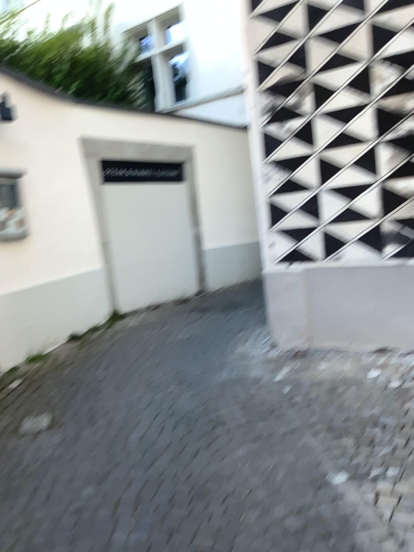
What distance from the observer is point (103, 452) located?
7.77 ft

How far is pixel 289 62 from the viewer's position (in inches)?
133

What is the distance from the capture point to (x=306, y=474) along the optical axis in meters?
2.10

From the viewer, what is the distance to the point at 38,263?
4.22 m

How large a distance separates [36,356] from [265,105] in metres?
2.79

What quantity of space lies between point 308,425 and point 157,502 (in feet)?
3.14

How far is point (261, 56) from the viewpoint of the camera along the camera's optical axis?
3486 mm

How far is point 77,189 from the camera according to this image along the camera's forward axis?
4.98 m

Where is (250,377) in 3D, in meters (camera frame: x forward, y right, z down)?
(3.20, 0.31, 0.74)

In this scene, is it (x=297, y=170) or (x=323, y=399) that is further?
(x=297, y=170)

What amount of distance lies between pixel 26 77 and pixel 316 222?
10.3 ft

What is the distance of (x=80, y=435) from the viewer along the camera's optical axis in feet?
8.39

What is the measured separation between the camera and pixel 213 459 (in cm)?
225

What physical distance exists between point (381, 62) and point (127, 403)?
2.75m

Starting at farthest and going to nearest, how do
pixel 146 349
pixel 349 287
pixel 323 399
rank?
pixel 146 349
pixel 349 287
pixel 323 399

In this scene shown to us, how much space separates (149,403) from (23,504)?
1.00 metres

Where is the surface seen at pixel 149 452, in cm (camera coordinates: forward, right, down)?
(234, -29, 92)

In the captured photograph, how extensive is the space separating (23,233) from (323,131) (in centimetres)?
262

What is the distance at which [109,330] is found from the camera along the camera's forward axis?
4.67m

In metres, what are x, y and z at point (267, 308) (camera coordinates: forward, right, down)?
(3.86, 0.51, 0.32)

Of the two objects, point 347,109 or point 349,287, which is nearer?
point 347,109

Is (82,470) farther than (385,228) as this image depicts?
No

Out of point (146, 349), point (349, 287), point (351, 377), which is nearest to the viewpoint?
point (351, 377)
